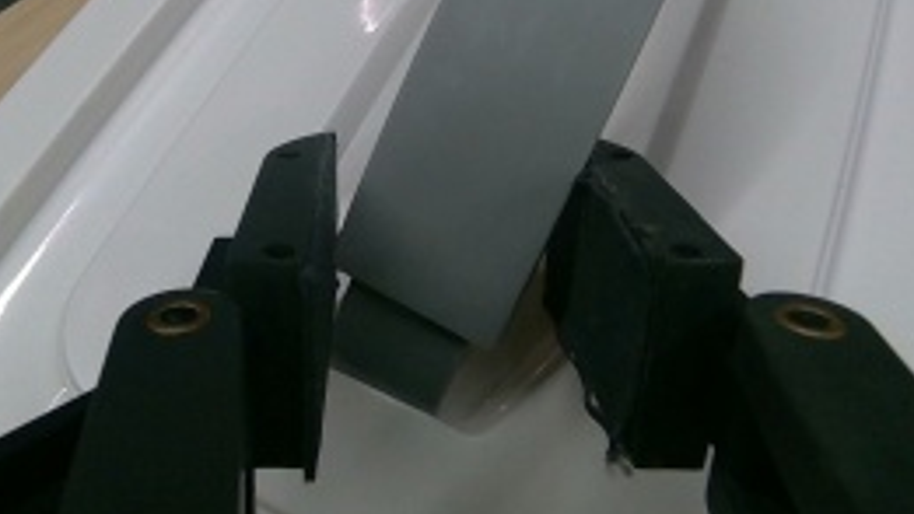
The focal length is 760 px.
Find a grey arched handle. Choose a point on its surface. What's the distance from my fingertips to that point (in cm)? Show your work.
Where the fingertips would meet: pixel (446, 211), depth ~ 11.4 cm
Grey arched handle: pixel (551, 22), depth ~ 9.5 cm
Forward = object depth - fingertip depth = 9.5 - 11.4 = -1.9 cm
Right of the fingertips ~ 1.2 cm
Down from the fingertips ~ -2.5 cm
Distance = sqrt(forward**2 + right**2 + down**2) = sqrt((-1.9)**2 + 1.2**2 + (-2.5)**2) = 3.4 cm
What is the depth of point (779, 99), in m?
0.174
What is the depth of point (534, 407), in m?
0.140
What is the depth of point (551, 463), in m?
0.132
